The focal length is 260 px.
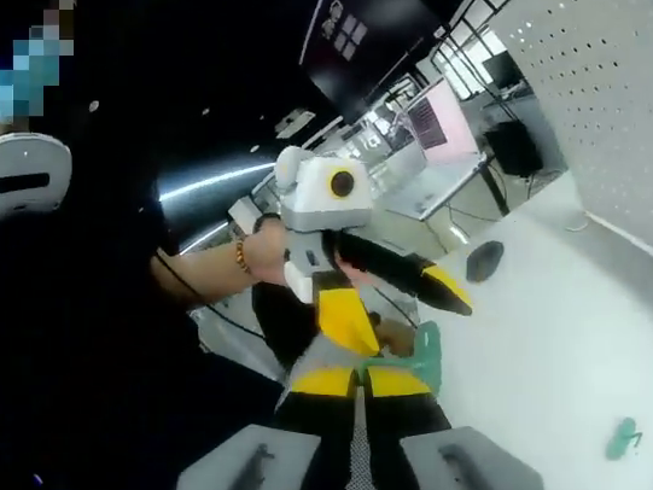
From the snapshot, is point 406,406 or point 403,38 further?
point 403,38

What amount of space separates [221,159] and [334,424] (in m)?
4.88

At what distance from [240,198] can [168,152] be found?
10.312ft

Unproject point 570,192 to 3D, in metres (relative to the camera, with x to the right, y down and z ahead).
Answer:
(0.513, -0.117, 0.349)

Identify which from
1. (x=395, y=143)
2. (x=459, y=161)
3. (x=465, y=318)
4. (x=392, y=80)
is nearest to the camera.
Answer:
(x=465, y=318)

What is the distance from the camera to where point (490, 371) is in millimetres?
248

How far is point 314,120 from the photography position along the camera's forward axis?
553.7 cm

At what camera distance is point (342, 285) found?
0.16 metres

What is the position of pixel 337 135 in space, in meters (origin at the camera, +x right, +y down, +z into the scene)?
(0.220, -2.712, 5.951)

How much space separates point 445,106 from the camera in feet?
1.86

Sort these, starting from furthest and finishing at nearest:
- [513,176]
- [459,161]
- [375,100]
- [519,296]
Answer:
[513,176]
[375,100]
[459,161]
[519,296]

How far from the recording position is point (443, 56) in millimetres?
4361

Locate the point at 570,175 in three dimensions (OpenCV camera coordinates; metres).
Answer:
(0.569, -0.171, 0.380)

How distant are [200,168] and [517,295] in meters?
4.62

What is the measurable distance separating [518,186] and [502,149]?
1.387 feet

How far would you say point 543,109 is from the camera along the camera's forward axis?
9.69 inches

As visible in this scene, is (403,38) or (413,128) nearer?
(403,38)

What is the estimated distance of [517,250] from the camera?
37.9 centimetres

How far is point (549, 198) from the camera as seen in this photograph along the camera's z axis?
15.62 inches

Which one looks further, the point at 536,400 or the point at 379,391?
the point at 536,400

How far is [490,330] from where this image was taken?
0.982 feet

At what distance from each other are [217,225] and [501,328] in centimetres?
658.1

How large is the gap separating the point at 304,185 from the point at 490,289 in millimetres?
355
